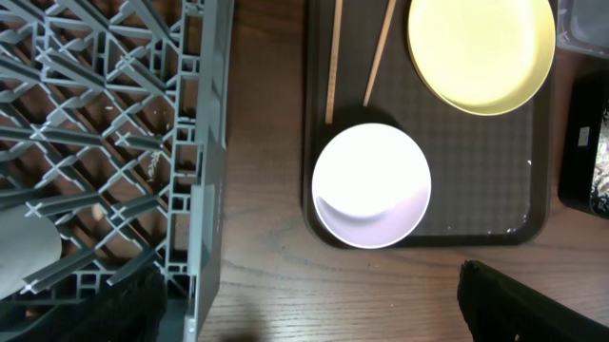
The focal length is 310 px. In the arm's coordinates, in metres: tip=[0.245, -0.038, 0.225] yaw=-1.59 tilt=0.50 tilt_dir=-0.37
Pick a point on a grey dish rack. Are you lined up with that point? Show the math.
Grey dish rack: pixel (107, 61)
Where the gripper would land: (264, 204)
Gap right in the picture ≈ -0.146 m
Gap up in the picture ≈ 0.134 m
Picture right, in the arm's axes = (cos(yaw), sin(yaw)) = (cos(-1.59), sin(-1.59)) = (-0.019, -1.000)
Picture up, in the arm's axes = (-sin(yaw), cos(yaw)) = (1.000, -0.019)
Move = gap right × picture right + gap up × picture up = -0.146 × (-0.019, -1.000) + 0.134 × (1.000, -0.019) = (0.137, 0.143) m
Target = tip + move = (0.245, -0.038) + (0.137, 0.143) = (0.382, 0.105) m
Distance to move = √(0.137² + 0.143²) = 0.198 m
Lined up (within 0.02 m)? 0.198 ≥ 0.02, so no
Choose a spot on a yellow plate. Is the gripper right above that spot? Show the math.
Yellow plate: pixel (481, 41)
Where the gripper would land: (264, 204)
Gap right in the picture ≈ 0.248 m
Gap up in the picture ≈ 0.192 m
Picture right, in the arm's axes = (cos(yaw), sin(yaw)) = (cos(-1.59), sin(-1.59)) = (-0.019, -1.000)
Picture up, in the arm's axes = (-sin(yaw), cos(yaw)) = (1.000, -0.019)
Move = gap right × picture right + gap up × picture up = 0.248 × (-0.019, -1.000) + 0.192 × (1.000, -0.019) = (0.187, -0.252) m
Target = tip + move = (0.245, -0.038) + (0.187, -0.252) = (0.432, -0.290) m
Distance to move = √(0.187² + (-0.252)²) = 0.314 m
Lined up (within 0.02 m)? 0.314 ≥ 0.02, so no
